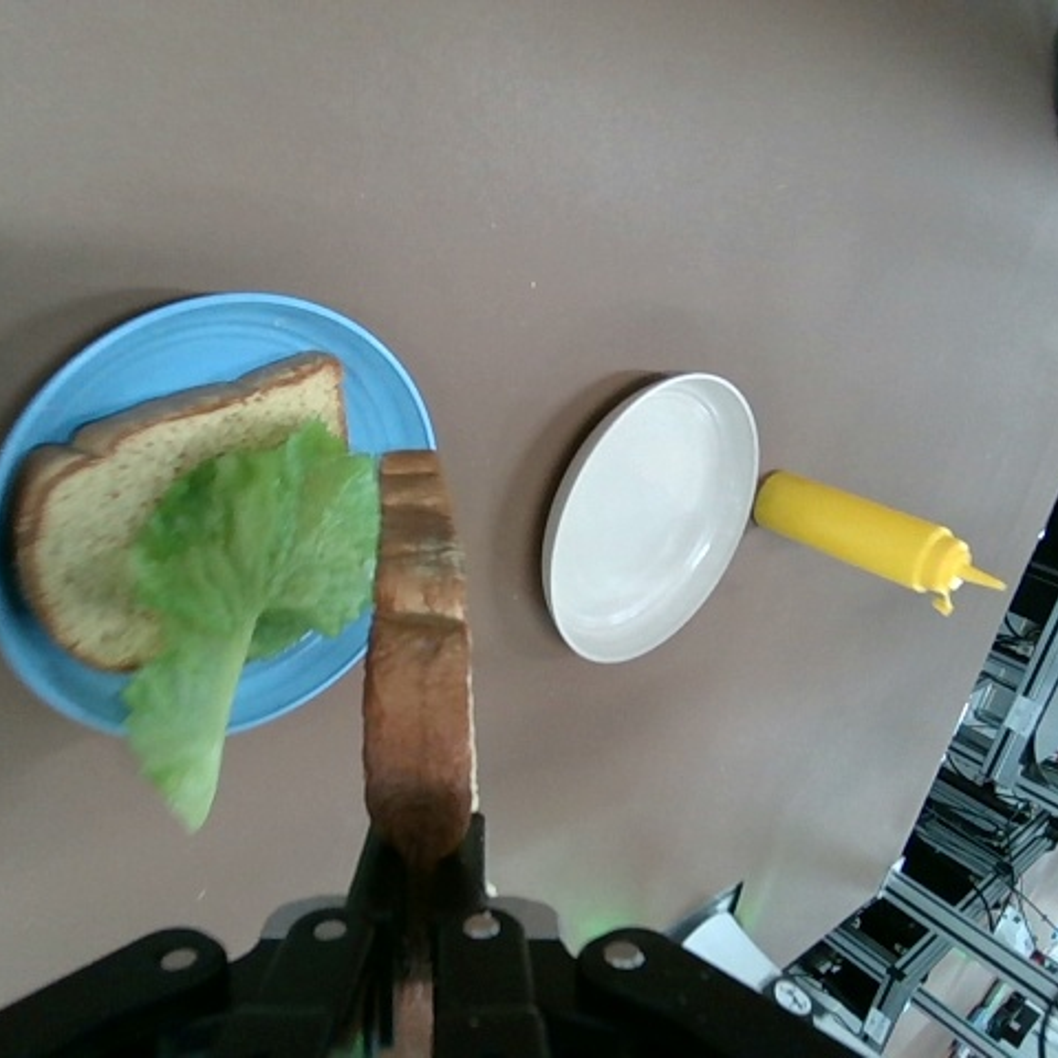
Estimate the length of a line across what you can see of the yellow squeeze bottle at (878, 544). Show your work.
True size ≈ 5.1 cm
Edge pixels: (866, 570), (896, 509)
Apparent size = sqrt((896 - 866)^2 + (570 - 509)^2) = 68 px
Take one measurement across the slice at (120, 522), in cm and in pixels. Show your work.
True size ≈ 12.9 cm
Edge pixels: (39, 616), (252, 372)
Apparent size = sqrt((252 - 39)^2 + (616 - 372)^2) = 324 px
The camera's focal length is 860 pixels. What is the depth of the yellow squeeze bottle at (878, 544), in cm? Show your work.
Distance = focal length * true size / apparent size = 860 * 5.1 / 68 = 64.5 cm
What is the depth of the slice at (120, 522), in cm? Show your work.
Distance = focal length * true size / apparent size = 860 * 12.9 / 324 = 34.2 cm
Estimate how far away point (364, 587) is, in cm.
37.9
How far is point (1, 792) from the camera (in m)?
0.368
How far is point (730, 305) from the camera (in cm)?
57.7
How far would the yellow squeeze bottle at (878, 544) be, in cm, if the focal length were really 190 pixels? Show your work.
Distance = focal length * true size / apparent size = 190 * 5.1 / 68 = 14.2 cm
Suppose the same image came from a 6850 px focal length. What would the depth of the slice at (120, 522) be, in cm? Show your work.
Distance = focal length * true size / apparent size = 6850 * 12.9 / 324 = 272.7 cm
